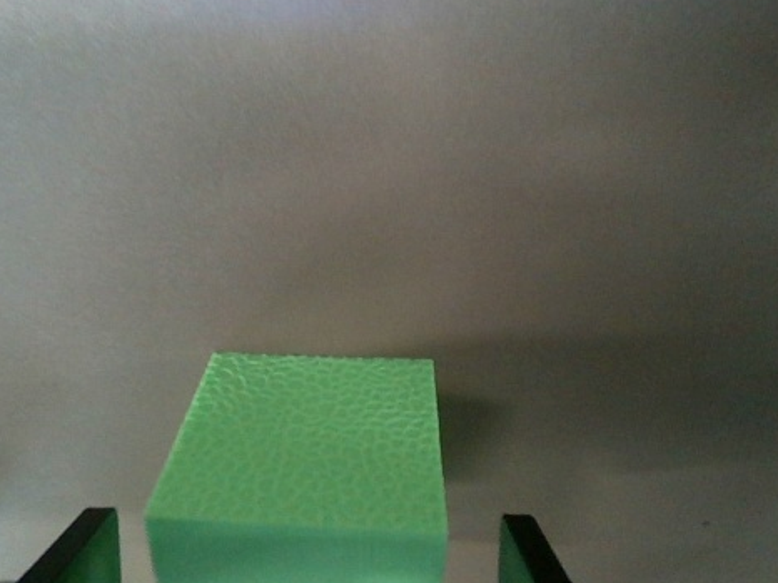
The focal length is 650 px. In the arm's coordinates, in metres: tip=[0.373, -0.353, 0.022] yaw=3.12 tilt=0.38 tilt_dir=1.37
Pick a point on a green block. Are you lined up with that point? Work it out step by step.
Green block: at (296, 515)
Going straight down, the gripper lands at: (310, 545)
Offset right in the image ≈ 0.002 m
Offset up in the image ≈ 0.034 m
Image right, in the arm's axes = (cos(yaw), sin(yaw)) = (cos(3.12), sin(3.12)) = (-1.000, 0.022)
Image up, in the arm's axes = (-sin(yaw), cos(yaw)) = (-0.022, -1.000)
Move = offset right · image right + offset up · image up = 0.002 · (-1.000, 0.022) + 0.034 · (-0.022, -1.000) = (-0.003, -0.034) m
Target = tip + move = (0.373, -0.353) + (-0.003, -0.034) = (0.370, -0.387) m
Length of the move = √((-0.003)² + (-0.034)²) = 0.034 m
Lined up (within 0.02 m)? 0.034 ≥ 0.02, so no
